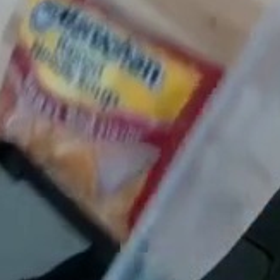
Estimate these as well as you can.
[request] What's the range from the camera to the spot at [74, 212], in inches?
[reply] Around 15.8 inches.
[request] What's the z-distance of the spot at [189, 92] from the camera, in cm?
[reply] The depth is 30.0 centimeters.
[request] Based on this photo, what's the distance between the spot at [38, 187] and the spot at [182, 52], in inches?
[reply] Close to 6.5 inches.
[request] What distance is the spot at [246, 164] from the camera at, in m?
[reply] I'd say 0.319 meters.
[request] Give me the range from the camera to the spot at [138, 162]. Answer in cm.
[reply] The depth is 31.8 centimeters.
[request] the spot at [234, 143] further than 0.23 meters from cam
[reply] yes
